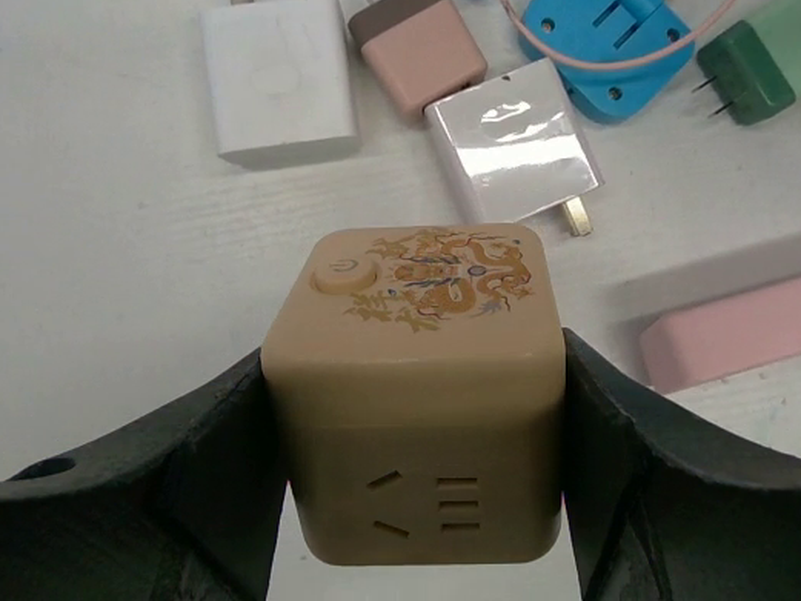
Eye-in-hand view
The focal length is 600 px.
(1) Suppose a fan blew on the blue adapter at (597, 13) from the side that faces away from the centre of the picture. Which way would it get pushed, left or right?
Solution: left
(2) Were the blue adapter swapped with the plug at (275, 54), would the blue adapter move toward the right side of the frame?
Solution: no
(3) Turn this picture upside down. Is the plug then on the left or right of the pink socket strip?
Solution: right
(4) Taking x to grow rightward, would the offset dx = x_centre - x_object for the pink socket strip be negative or positive?
Solution: negative
